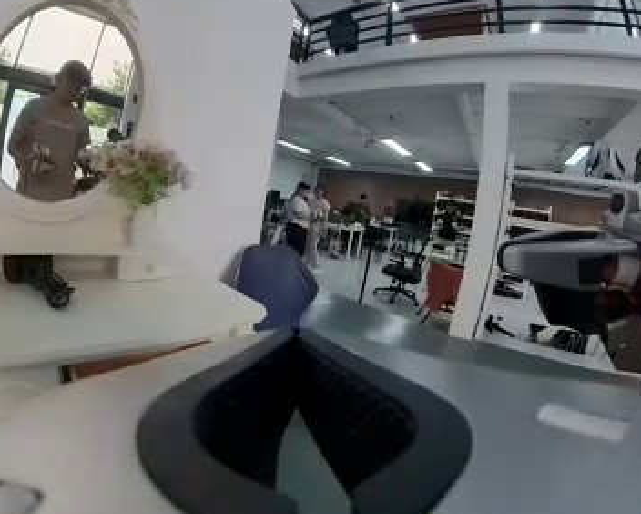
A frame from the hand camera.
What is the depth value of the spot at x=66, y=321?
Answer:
0.41 m
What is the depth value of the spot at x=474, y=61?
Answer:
2.02 m
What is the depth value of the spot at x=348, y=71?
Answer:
2.75 m
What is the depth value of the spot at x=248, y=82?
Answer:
0.95 m
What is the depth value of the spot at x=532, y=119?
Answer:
2.73 m
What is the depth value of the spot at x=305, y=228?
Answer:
3.95 m
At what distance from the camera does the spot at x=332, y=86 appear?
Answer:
2.90 m
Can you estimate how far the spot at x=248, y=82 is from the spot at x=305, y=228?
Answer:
3.01 m
